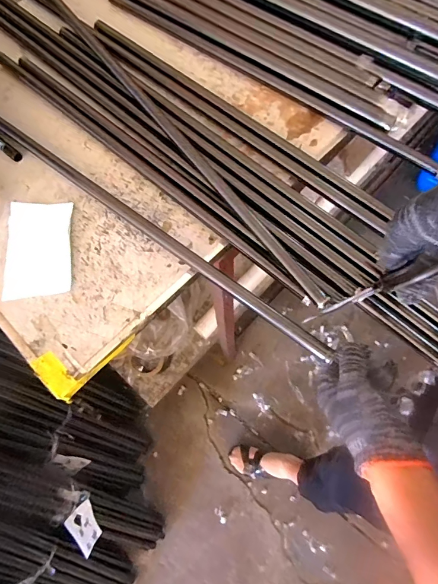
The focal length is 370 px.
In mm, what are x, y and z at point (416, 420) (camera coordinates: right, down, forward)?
(215, 140, 396)

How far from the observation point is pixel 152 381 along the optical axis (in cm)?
95.6

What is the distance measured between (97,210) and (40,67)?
26.3 cm

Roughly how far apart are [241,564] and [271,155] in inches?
43.08

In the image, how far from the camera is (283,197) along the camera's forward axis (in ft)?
1.547

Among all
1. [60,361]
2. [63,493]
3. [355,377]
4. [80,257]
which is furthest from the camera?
[63,493]

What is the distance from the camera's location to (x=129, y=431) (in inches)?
42.34

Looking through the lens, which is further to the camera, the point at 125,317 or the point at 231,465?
the point at 231,465

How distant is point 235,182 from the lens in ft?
1.564

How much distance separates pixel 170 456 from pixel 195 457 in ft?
0.255

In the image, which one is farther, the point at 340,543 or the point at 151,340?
the point at 340,543

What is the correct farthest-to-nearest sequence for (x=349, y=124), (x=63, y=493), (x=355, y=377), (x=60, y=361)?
(x=63, y=493) → (x=349, y=124) → (x=60, y=361) → (x=355, y=377)

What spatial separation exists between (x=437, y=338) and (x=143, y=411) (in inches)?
36.96

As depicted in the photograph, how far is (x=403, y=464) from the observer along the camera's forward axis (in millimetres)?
314

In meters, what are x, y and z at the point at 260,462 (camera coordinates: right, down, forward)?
(0.119, 0.494, 1.052)

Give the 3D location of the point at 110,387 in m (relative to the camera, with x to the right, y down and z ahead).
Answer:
(-0.329, 0.290, 1.106)

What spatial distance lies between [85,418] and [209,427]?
389 millimetres

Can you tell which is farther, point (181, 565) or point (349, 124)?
point (181, 565)

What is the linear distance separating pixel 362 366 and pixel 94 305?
0.307 m

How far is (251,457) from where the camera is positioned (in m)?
1.074

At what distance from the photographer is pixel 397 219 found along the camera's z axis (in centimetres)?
34.4

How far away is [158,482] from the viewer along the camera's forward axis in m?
1.090

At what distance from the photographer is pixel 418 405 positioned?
406 mm
